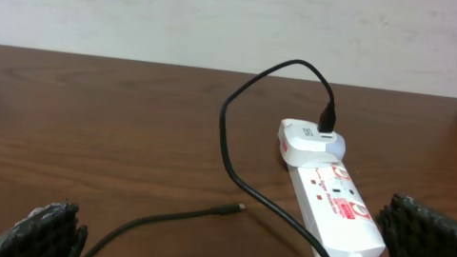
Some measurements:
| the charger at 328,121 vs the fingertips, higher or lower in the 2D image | higher |
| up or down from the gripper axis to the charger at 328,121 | down |
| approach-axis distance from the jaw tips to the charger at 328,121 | 248 mm |
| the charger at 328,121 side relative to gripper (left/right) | right |
